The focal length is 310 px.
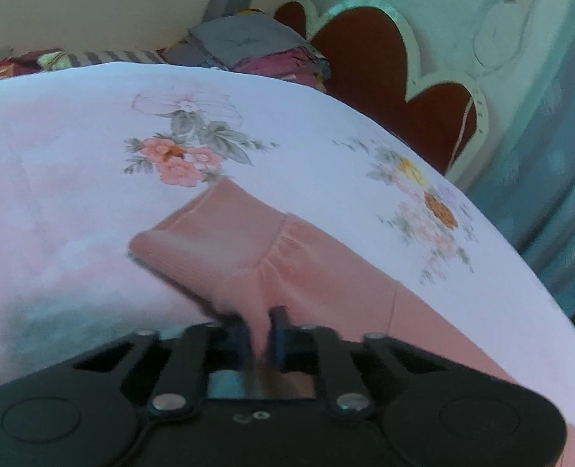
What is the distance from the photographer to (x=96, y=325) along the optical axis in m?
0.114

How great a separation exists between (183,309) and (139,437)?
9.7 cm

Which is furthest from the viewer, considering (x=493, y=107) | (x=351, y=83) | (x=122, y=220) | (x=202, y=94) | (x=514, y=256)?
(x=351, y=83)

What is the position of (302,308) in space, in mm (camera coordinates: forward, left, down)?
(160, -8, 39)

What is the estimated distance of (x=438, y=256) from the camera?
28.9cm

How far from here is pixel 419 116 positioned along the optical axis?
1257 mm

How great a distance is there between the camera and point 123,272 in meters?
0.138

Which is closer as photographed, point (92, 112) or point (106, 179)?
point (106, 179)

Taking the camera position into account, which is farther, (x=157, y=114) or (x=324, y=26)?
(x=324, y=26)

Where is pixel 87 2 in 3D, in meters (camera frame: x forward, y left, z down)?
(0.907, 0.897, -1.095)

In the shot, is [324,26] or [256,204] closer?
[256,204]

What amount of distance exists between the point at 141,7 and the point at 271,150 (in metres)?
1.504

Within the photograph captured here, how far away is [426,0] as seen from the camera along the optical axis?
1.073 metres

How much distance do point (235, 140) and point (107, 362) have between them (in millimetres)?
229

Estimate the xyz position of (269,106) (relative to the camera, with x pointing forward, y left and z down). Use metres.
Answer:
(0.364, 0.021, -0.158)

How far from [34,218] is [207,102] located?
0.221 meters

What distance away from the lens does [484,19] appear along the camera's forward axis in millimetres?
923

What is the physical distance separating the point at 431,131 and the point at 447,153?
4.80 inches

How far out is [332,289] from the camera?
0.581 ft

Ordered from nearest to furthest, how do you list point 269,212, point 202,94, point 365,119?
point 269,212 < point 202,94 < point 365,119

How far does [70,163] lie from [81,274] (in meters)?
0.089

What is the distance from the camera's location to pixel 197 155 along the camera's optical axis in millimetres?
228

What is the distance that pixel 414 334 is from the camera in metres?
0.180
